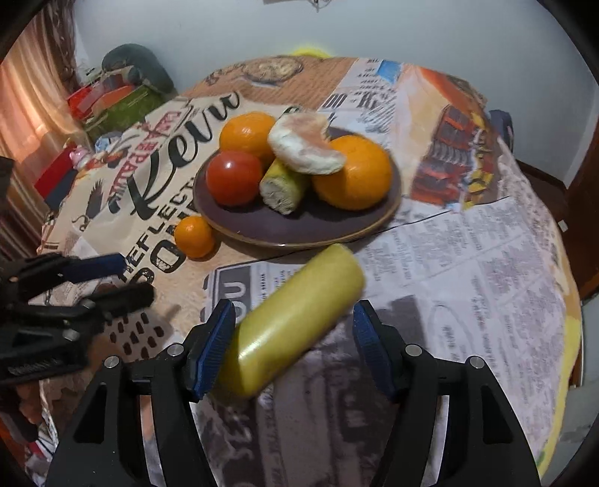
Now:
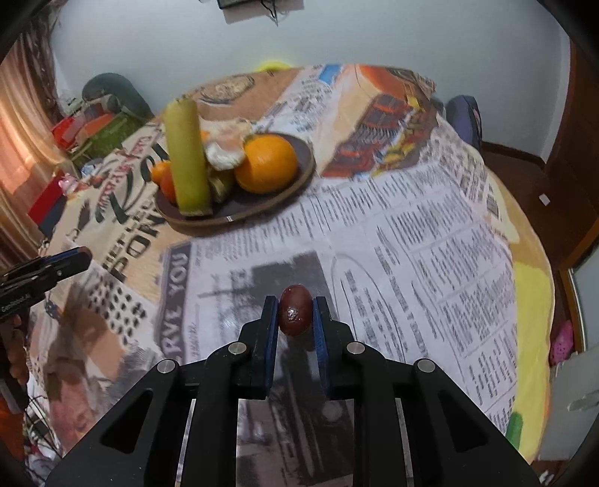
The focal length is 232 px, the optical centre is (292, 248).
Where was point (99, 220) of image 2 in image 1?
[114, 210]
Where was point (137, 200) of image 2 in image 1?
[164, 189]
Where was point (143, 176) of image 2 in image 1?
[171, 159]
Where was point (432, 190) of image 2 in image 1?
[513, 233]
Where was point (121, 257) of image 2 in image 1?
[143, 267]
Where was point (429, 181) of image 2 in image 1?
[510, 222]
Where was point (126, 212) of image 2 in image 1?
[149, 205]
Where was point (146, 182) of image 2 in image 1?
[176, 167]
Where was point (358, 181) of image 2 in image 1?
[451, 213]
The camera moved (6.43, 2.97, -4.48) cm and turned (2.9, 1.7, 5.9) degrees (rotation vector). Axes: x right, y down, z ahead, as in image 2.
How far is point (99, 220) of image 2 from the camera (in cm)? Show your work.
In image 1: (114, 210)
Lens distortion: too large to triangulate
Depth ~ 25.6 cm
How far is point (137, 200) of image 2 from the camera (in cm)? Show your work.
In image 1: (164, 189)
Lens distortion: too large to triangulate
Depth ~ 28.0 cm
